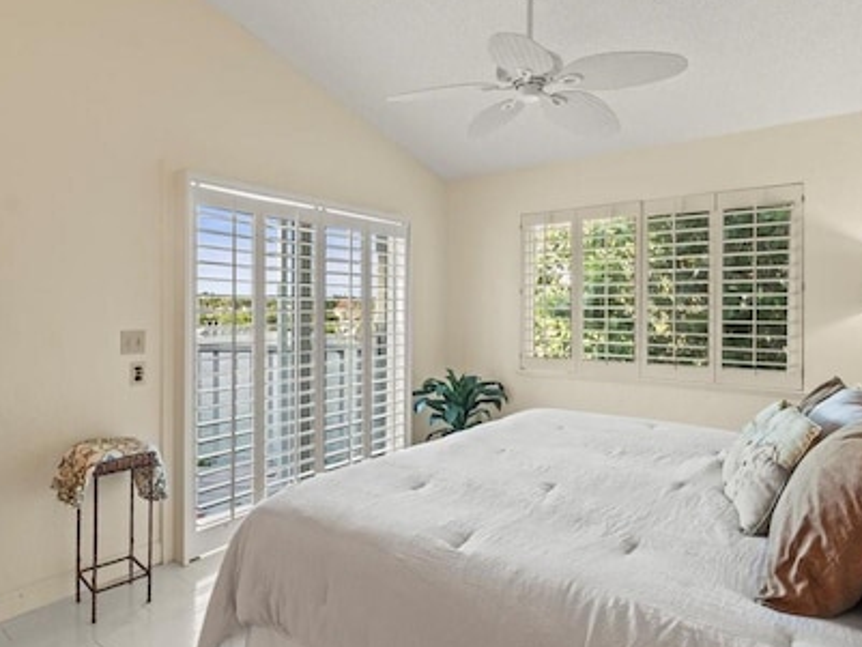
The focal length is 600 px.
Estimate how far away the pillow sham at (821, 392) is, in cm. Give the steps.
Endpoints: (798, 409), (841, 378)
Real size ≈ 19.4 cm
Size in pixels = √((841 - 798)² + (409 - 378)²) = 53 px
Depth = focal length · real size / size in pixels = 600 · 19.4 / 53 = 219.6 cm
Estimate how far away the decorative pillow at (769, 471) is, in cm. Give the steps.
Endpoints: (805, 413), (739, 528)
Real size ≈ 36.4 cm
Size in pixels = √((805 - 739)² + (528 - 413)²) = 133 px
Depth = focal length · real size / size in pixels = 600 · 36.4 / 133 = 164.2 cm
